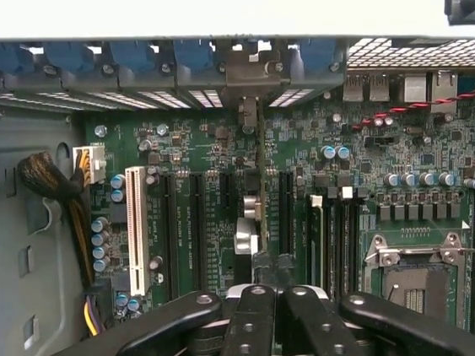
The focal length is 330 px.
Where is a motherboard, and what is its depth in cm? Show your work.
Position in the image: (366, 203)
Endpoints: (90, 200), (474, 208)
Size in pixels = sqrt((474 - 90)^2 + (208 - 200)^2) = 384 px
Real size ≈ 27.6 cm
Distance = focal length * real size / size in pixels = 330 * 27.6 / 384 = 23.7 cm
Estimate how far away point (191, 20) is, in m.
0.078
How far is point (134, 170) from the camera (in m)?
0.215
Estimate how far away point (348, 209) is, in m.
0.234
